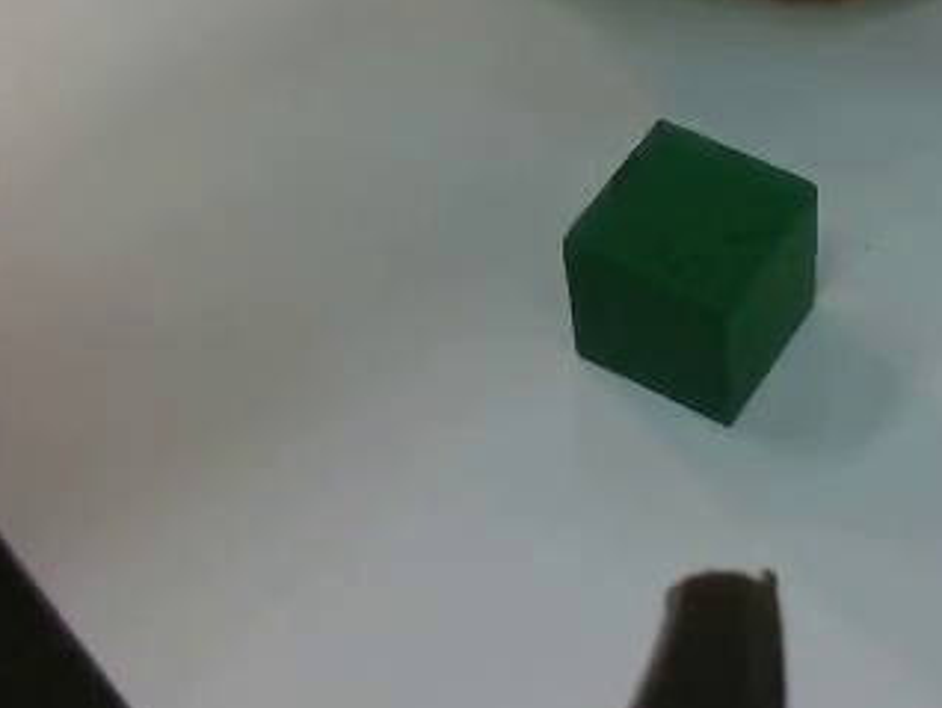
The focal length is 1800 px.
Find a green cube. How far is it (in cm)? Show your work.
Position in the image: (691, 271)
Edge pixels: (635, 381), (745, 154)
Apparent size = sqrt((745 - 635)**2 + (381 - 154)**2) = 252 px
Real size ~ 6.7 cm
Distance = focal length * real size / apparent size = 1800 * 6.7 / 252 = 47.9 cm
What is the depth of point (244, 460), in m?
0.474
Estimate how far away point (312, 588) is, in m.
0.448
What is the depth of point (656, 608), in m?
0.441
